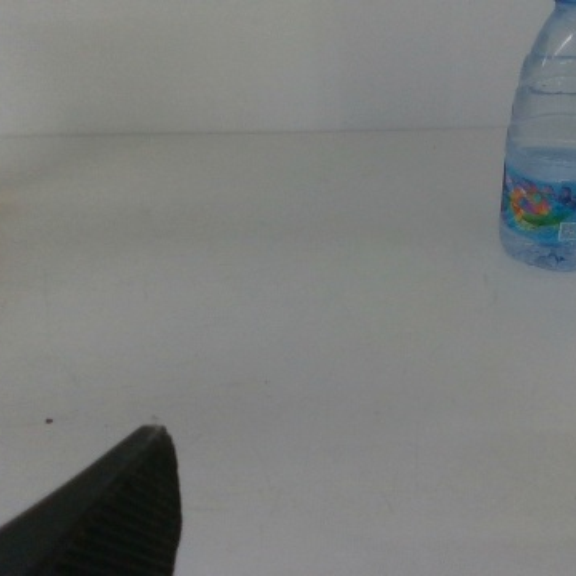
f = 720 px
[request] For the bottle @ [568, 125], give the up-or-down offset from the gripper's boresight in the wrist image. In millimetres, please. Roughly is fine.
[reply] 17 up
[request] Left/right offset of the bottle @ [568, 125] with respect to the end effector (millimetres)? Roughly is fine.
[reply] 104 to the right
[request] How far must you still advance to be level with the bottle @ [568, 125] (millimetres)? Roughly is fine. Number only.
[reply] 294
